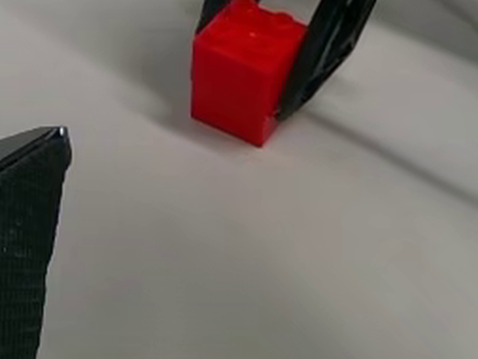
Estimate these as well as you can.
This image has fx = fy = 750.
* **the red cube at (244, 53)_width:** 1.3 in.
